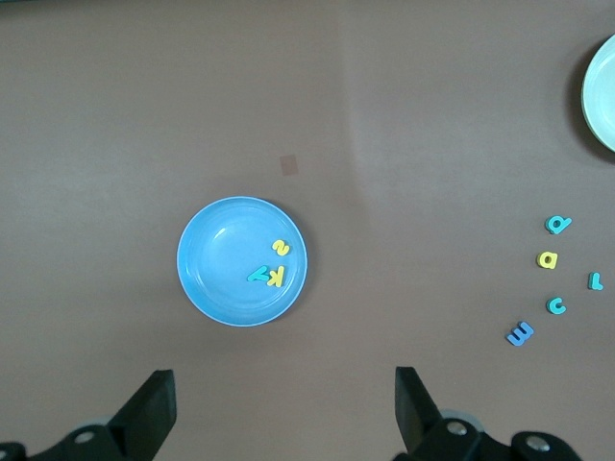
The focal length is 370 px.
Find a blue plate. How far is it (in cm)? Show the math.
Pixel: (215, 279)
Edges: (177, 261), (307, 261)
Apparent span = 307 - 177 = 130 px
True span ~ 19.8 cm
Depth = focal length * true span / apparent span = 370 * 19.8 / 130 = 56.4 cm
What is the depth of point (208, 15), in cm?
56.5
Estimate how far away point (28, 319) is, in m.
0.608
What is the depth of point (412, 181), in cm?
56.6
